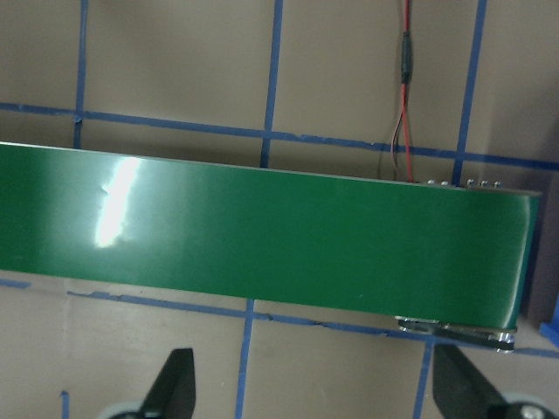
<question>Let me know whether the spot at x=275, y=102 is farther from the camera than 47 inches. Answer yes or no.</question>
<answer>No</answer>
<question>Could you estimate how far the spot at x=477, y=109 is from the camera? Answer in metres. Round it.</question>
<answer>0.49 metres</answer>
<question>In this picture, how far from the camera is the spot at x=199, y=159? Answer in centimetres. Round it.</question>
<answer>52 centimetres</answer>
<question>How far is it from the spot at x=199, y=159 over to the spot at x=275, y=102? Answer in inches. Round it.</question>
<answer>5 inches</answer>
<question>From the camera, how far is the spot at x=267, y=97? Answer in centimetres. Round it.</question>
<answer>50 centimetres</answer>
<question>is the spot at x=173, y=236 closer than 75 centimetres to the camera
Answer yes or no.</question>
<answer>Yes</answer>
